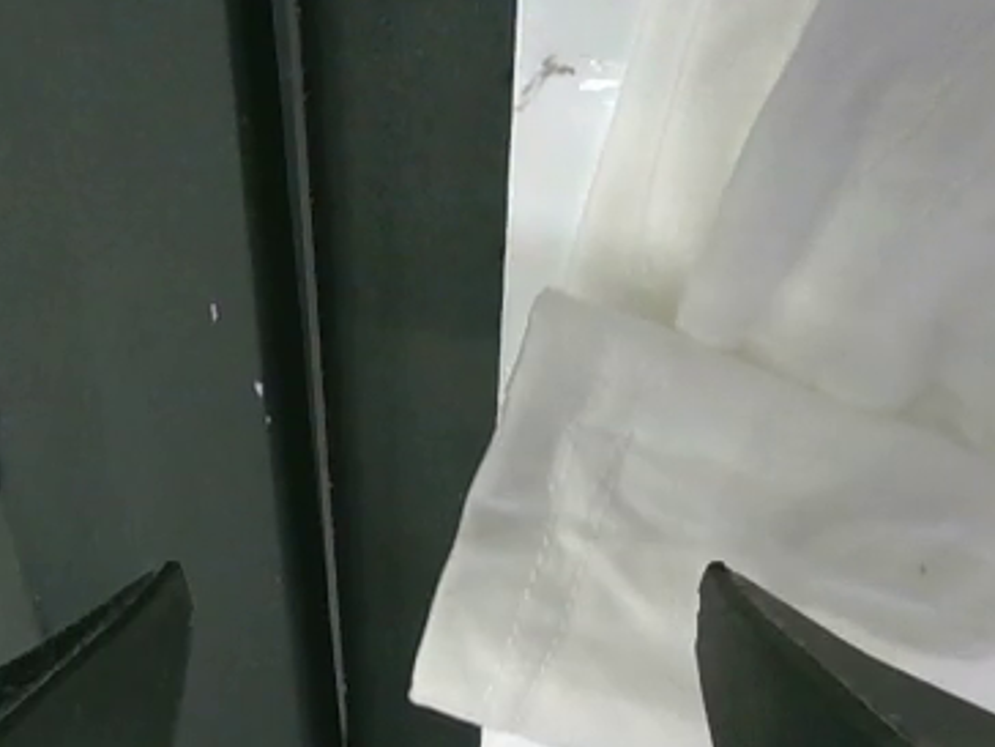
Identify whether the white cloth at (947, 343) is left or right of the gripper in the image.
right
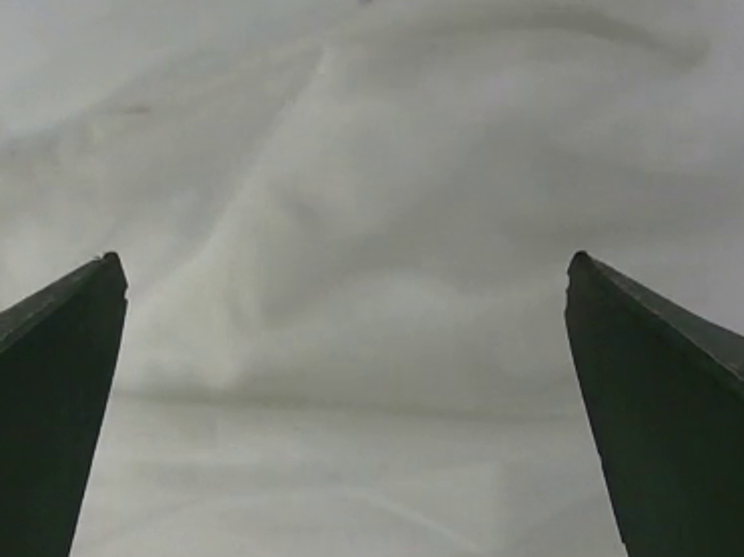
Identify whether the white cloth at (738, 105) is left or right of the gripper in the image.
right
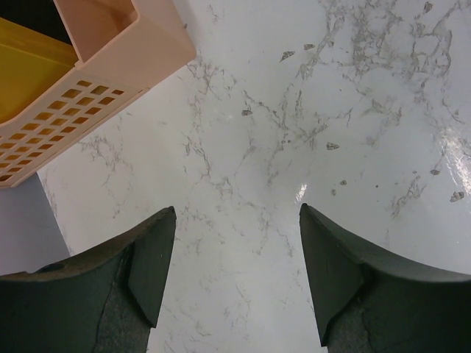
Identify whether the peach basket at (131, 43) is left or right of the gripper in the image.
left
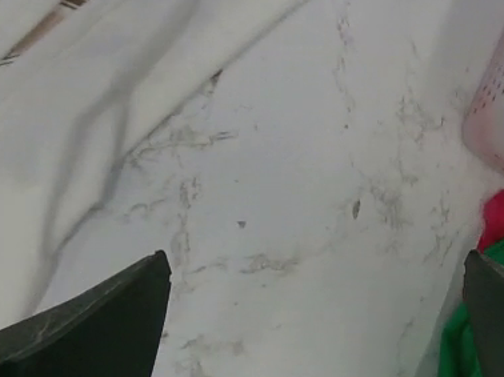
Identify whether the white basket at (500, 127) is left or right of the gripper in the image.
right
